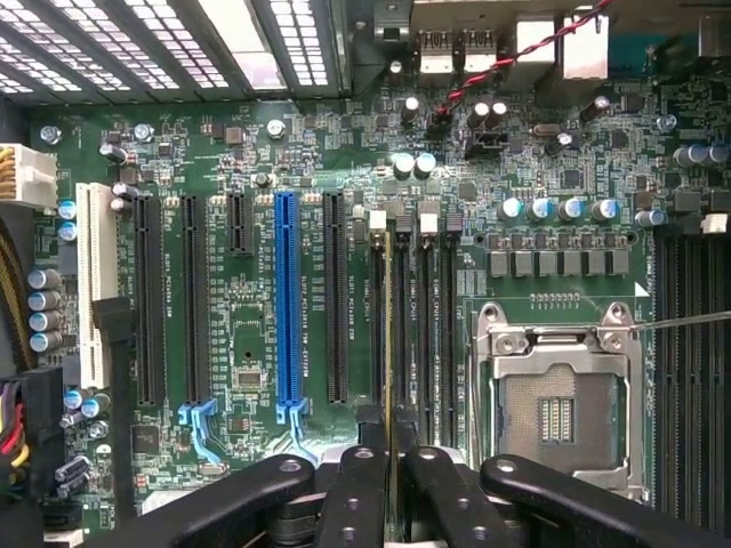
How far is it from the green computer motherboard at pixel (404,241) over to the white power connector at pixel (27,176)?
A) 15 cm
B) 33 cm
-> A)
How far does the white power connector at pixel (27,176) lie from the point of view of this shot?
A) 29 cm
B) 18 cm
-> B)
